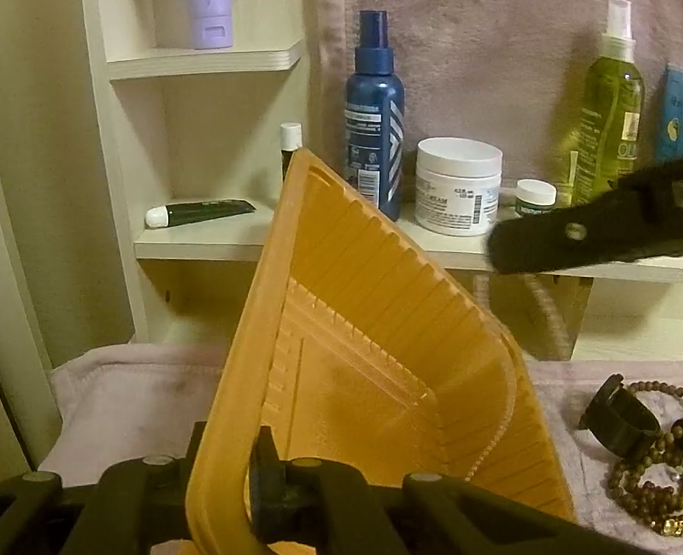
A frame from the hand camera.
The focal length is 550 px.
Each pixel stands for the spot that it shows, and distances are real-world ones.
Input: If I drew a straight line from the point at <239, 68> to the point at <566, 420>, how long would it be? Round it.
Output: 32 cm
Input: What distance separates the point at <119, 230> from the point at <399, 304>? Round it.
Output: 20 cm
Input: What's the z-distance of the point at <383, 154> from the camera? Round it.
Output: 37 cm
Input: Who is nearer to the camera, the point at <432, 23> or the point at <239, 68>?
Output: the point at <239, 68>
Input: What is the distance between the camera and the point at <119, 230>? Round it.
Output: 37 cm
Input: Estimate the camera's range to the point at <566, 420>. Round it.
Output: 36 cm
